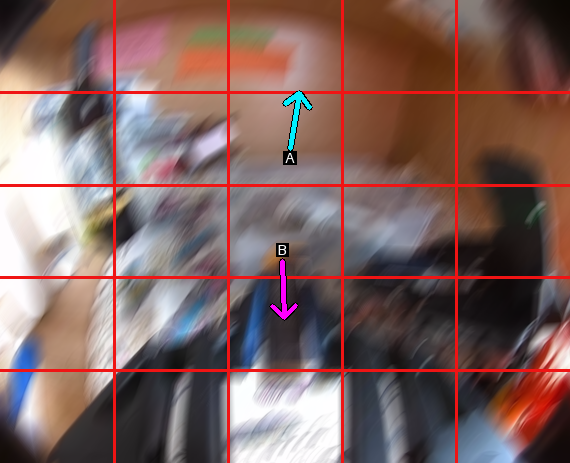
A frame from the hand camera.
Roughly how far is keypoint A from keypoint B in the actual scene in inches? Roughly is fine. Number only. 16
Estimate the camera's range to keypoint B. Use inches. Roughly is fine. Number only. 4
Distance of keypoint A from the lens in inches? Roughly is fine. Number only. 15
